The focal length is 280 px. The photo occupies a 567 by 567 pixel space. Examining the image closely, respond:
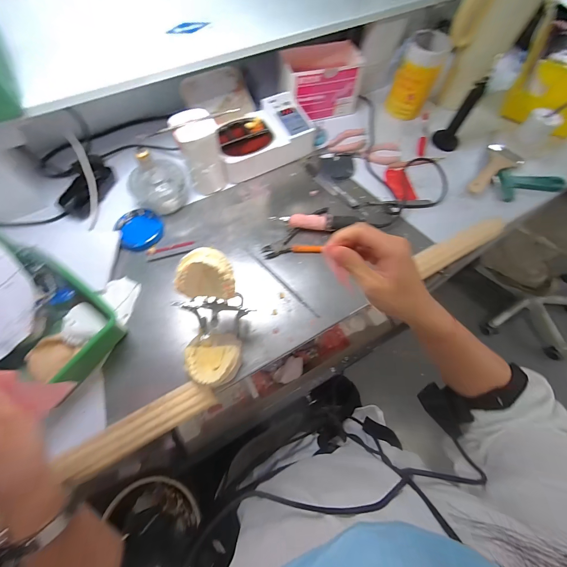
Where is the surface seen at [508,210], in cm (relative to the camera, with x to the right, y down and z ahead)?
(53.5, -17.4, 65.4)

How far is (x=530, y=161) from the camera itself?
61.2cm

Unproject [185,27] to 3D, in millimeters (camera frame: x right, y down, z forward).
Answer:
(-161, -419, 451)

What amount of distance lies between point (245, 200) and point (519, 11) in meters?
0.57

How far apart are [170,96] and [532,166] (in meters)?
0.79

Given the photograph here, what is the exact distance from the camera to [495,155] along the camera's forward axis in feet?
1.85

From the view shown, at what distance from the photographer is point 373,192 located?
537 mm

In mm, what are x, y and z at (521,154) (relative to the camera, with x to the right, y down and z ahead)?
(512, -278, 594)

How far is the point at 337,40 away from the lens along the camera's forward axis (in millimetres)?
584

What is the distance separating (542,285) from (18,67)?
62.67 inches

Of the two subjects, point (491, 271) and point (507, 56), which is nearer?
point (507, 56)

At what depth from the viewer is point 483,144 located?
584mm

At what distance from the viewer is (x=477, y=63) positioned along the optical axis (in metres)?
0.54

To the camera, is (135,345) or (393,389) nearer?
(135,345)

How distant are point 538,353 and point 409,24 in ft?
4.46

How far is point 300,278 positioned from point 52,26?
0.51 metres

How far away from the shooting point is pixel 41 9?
0.38 m

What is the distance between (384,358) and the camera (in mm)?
724

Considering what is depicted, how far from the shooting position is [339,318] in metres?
0.43

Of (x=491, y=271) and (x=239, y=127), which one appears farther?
(x=491, y=271)

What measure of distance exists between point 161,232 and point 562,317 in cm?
174.6

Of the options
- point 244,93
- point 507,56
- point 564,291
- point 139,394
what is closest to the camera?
point 139,394

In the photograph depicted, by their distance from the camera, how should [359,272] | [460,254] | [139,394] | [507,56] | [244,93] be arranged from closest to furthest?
[359,272]
[139,394]
[460,254]
[244,93]
[507,56]
